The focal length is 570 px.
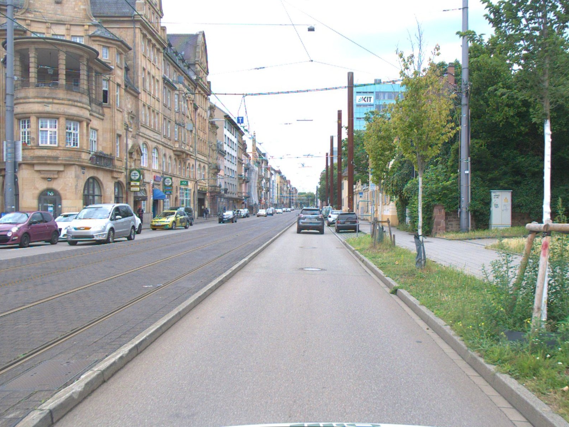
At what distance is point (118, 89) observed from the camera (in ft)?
161

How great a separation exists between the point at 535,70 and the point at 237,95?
2467 cm

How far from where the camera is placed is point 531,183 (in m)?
29.7

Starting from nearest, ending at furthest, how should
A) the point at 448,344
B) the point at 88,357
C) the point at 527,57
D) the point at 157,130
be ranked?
the point at 88,357
the point at 527,57
the point at 448,344
the point at 157,130

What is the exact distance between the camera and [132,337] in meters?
6.44

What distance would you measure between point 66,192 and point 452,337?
37771 millimetres

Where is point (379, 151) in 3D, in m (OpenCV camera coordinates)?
(3.44, -2.16, 20.66)

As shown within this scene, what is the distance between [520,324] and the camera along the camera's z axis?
6.04m

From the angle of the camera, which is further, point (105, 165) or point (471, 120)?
point (105, 165)

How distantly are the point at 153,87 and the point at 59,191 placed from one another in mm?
24712

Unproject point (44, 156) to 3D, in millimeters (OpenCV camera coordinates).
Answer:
(-16234, -3694, 39517)

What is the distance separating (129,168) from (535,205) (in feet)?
120

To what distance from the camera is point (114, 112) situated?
47436 mm

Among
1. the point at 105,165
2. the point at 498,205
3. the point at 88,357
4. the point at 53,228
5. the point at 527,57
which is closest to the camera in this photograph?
the point at 88,357

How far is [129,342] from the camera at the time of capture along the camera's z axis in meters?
6.22

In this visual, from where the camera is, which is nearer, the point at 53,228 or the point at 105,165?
the point at 53,228

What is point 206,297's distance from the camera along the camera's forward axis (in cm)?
988

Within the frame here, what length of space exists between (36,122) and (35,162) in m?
2.57

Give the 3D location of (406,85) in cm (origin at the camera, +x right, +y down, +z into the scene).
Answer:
(281, -281, 1308)

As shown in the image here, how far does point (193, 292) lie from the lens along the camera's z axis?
10.0m

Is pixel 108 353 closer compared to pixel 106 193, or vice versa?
pixel 108 353

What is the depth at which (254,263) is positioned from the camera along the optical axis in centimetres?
1665

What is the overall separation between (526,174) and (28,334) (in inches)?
1100
